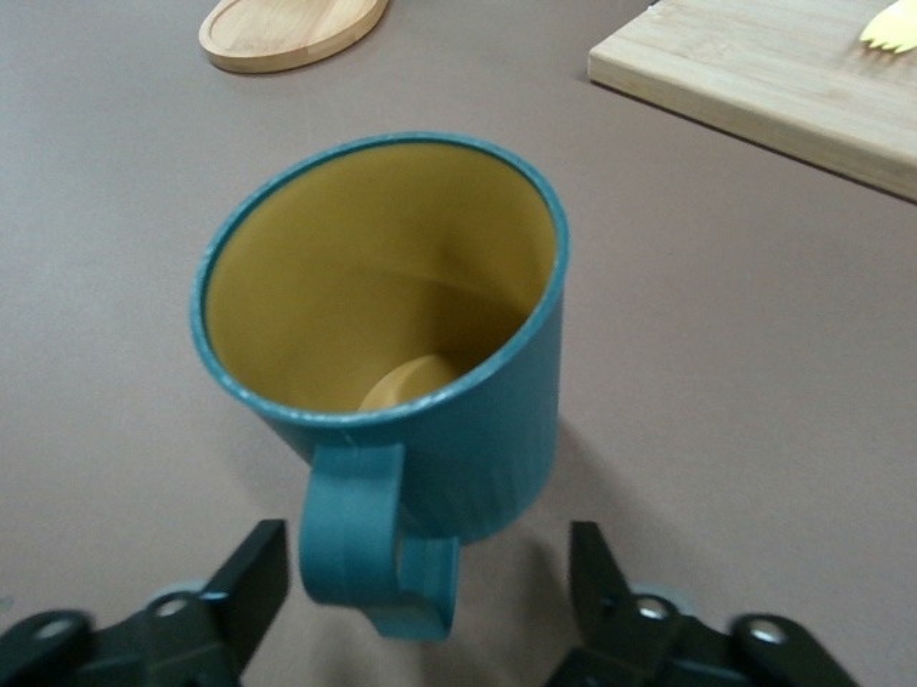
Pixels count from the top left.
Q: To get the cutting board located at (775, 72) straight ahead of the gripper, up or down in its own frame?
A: up
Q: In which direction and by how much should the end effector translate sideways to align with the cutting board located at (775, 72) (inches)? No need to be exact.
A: right: 6 in
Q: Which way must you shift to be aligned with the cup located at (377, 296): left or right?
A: left
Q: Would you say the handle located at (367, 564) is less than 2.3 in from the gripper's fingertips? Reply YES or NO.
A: NO
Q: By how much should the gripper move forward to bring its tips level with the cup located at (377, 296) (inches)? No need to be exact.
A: 1 in
